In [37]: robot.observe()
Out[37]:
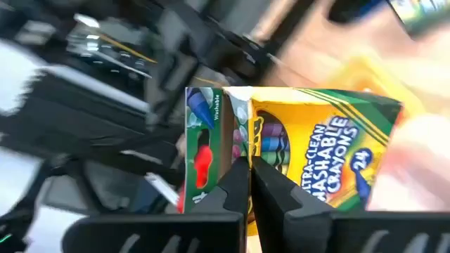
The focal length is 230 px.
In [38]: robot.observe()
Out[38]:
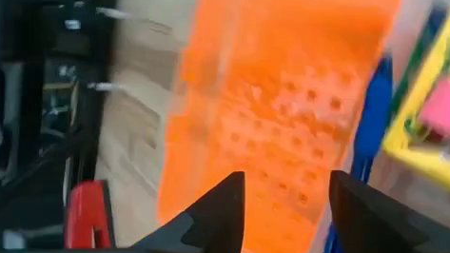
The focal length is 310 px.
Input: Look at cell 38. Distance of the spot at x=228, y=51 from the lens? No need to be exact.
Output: The spot at x=228, y=51 is at a depth of 10 inches.
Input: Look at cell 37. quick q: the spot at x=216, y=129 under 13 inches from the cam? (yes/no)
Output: yes
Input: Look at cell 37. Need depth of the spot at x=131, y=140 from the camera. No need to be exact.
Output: In camera coordinates, the spot at x=131, y=140 has a depth of 21 inches.
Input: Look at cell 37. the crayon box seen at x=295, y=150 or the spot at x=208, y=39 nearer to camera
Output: In the depth comparison of the crayon box seen at x=295, y=150 and the spot at x=208, y=39, the closer one is the crayon box seen at x=295, y=150.
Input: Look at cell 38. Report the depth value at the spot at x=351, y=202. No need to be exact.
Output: Along the camera's viewing axis, the spot at x=351, y=202 is 3 inches out.
